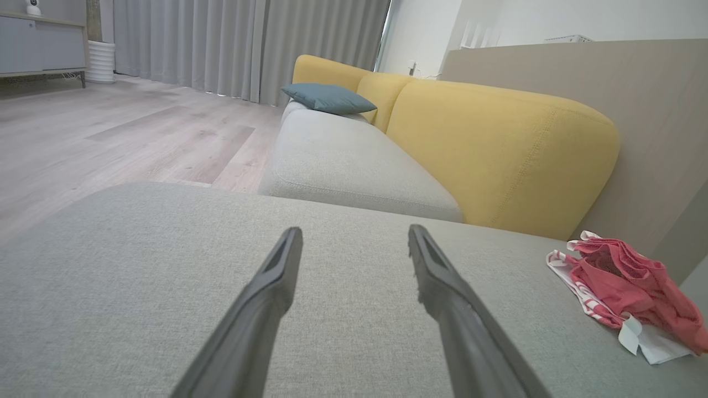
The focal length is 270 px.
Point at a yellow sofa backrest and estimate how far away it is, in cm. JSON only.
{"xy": [517, 148], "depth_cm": 68.6}
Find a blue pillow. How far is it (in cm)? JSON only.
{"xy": [328, 98], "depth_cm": 165.5}
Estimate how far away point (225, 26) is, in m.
3.074
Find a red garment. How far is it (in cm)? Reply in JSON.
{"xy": [628, 279], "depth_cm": 34.1}
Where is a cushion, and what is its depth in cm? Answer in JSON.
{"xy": [338, 165], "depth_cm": 74.9}
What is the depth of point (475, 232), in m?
0.535
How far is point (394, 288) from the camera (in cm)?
31.6
